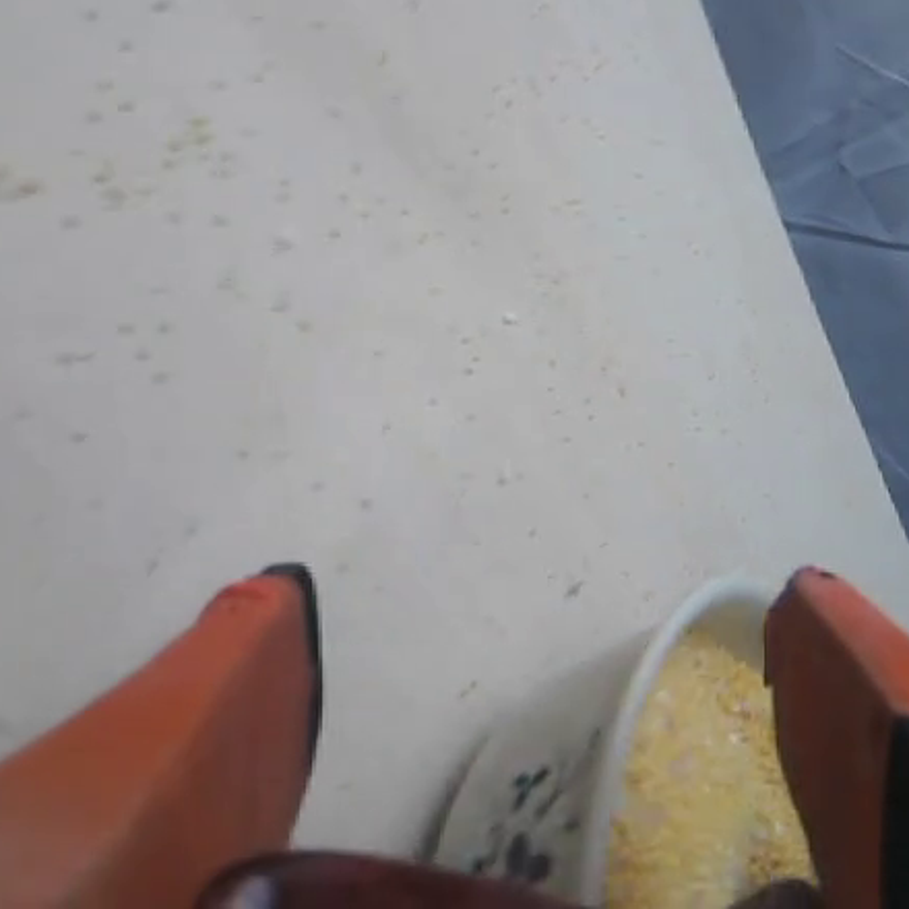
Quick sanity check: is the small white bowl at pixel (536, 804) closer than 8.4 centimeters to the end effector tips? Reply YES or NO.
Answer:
YES
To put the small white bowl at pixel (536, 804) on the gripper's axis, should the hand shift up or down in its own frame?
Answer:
down
